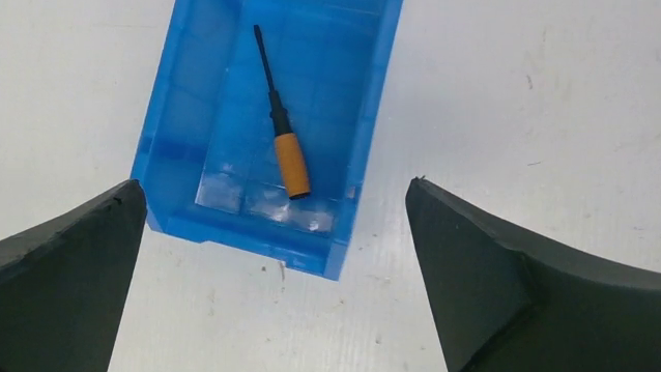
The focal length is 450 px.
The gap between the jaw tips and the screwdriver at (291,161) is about 22.5 cm.
